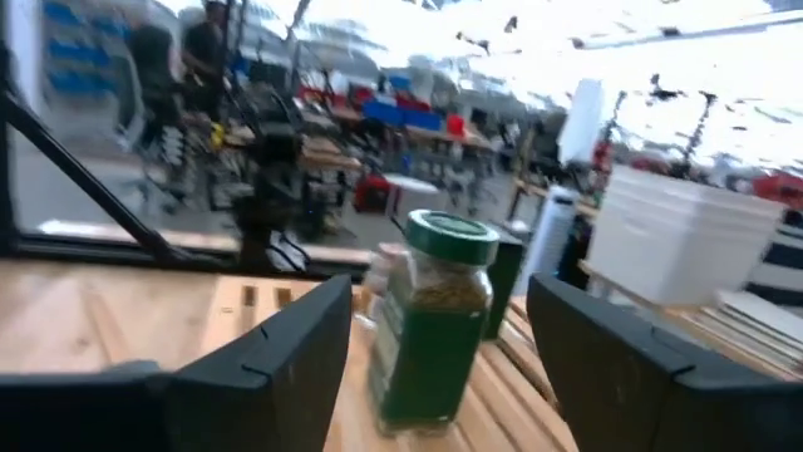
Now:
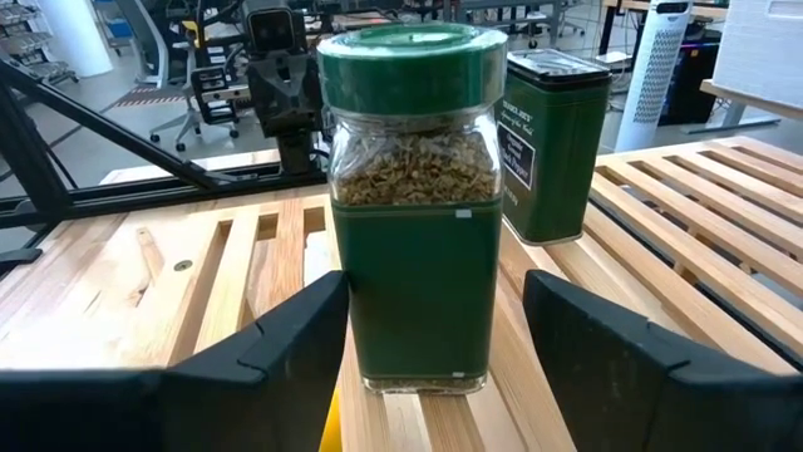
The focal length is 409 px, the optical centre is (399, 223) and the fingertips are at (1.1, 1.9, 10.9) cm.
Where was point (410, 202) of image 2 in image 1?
[450, 306]
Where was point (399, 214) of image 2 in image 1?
[442, 311]
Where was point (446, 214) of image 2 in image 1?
[465, 313]
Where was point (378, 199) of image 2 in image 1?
[436, 303]
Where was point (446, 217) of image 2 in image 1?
[464, 316]
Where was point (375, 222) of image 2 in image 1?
[429, 316]
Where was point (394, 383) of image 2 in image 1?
[403, 426]
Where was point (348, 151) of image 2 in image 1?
[421, 273]
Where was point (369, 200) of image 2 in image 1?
[432, 303]
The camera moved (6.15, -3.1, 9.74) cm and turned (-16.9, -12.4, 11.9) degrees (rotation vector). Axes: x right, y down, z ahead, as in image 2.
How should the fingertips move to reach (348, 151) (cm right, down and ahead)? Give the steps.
Same point in image 1: (421, 273)
Lens distortion: small
With the camera's turn undone = (421, 273) rotated by (16.9, 12.4, -11.9) degrees = (510, 136)
Shift in x = 510 - 348 = 162 px
Pixels from centre = 510 - 399 = 111 px
Depth = (focal length * move right - pixels from centre * move ahead) / shift = (409 * 6.15 - 111 * 9.74) / 162 = (2515.35 - 1081.14) / 162 = 1434.21 / 162 = 8.9 cm
Right of the camera = (x - centre x) * depth / focal length = (348 - 399) * 8.9 / 409 = -1.1 cm
Down from the camera = (y - centre y) * depth / focal length = (151 - 223) * 8.9 / 409 = -1.6 cm
Offset = (right, down, depth) - fingertips = (-1.1, -1.6, 8.9) - (1.1, 1.9, 10.9) = (-2.2, -3.5, -2.0) cm
If I closed now, would that point be between the fingertips? no
